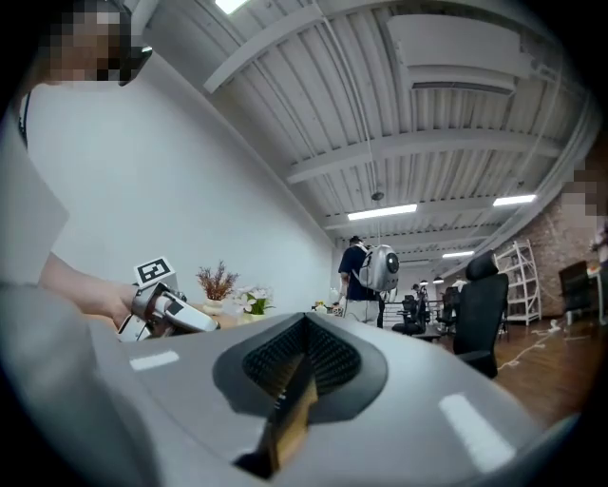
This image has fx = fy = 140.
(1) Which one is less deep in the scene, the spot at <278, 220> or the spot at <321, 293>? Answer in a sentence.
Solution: Checking the spot at <278, 220> against the spot at <321, 293>, the one with less depth is the spot at <278, 220>.
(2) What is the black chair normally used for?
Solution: sitting on
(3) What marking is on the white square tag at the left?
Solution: a black and white blocky code
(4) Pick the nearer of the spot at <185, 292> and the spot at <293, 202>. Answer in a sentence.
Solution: Checking the spot at <185, 292> against the spot at <293, 202>, the one with less depth is the spot at <185, 292>.
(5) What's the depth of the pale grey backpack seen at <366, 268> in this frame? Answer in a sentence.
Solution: The depth of the pale grey backpack seen at <366, 268> is 1.21 meters.
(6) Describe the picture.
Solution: A fisheye view of an office-like room with a white wall and beamed ceiling, where someone holds a device at the left and another person wearing a backpack stands further back.
